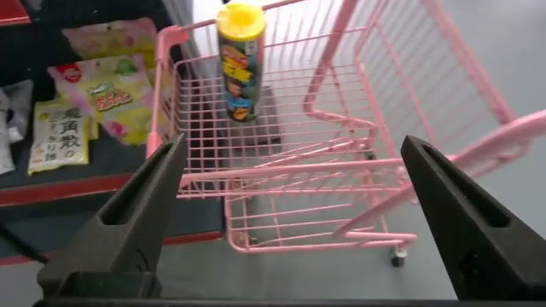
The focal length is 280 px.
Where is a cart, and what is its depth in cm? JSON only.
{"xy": [313, 205], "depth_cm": 103.9}
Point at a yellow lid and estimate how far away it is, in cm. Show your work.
Location: (240, 18)
Edge pixels: (216, 22), (264, 22)
Size in pixels = 264 - 216 = 48 px
Real size ≈ 6.6 cm
Distance from the camera = focal length * real size / size in pixels = 280 * 6.6 / 48 = 38.5 cm
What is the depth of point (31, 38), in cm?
63.5
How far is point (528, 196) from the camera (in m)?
1.059
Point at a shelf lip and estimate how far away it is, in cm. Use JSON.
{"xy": [46, 192], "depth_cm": 63.0}
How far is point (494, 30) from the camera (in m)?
1.502
